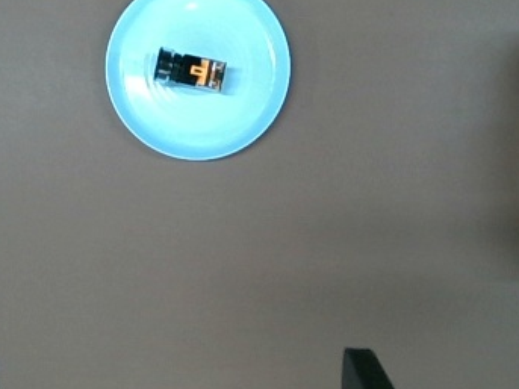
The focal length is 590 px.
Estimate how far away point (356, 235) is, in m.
0.608
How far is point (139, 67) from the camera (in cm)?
60.0
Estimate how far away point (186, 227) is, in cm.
61.3
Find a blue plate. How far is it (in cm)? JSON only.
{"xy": [203, 15], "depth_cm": 59.4}
